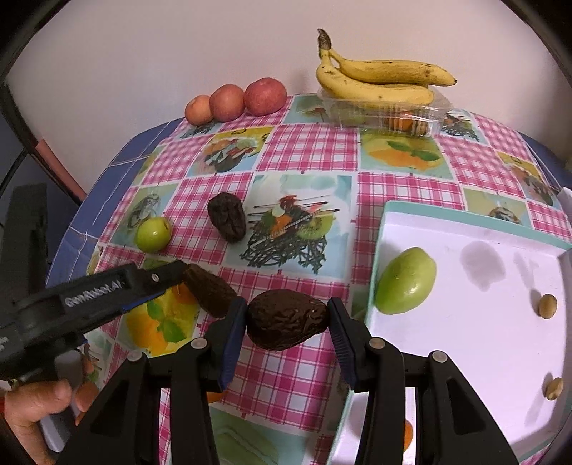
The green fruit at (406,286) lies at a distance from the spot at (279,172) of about nineteen centimetres.
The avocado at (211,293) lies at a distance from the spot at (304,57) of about forty-two centimetres.
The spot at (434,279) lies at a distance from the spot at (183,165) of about thirty-six centimetres.
